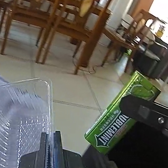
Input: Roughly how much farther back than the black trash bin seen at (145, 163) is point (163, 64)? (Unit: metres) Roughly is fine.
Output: 2.8 meters
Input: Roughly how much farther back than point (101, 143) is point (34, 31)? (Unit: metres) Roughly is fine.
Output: 2.6 meters
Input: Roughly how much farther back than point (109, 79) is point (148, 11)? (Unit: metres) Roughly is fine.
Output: 1.2 meters
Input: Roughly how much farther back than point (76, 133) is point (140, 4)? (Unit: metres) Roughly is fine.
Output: 2.2 meters
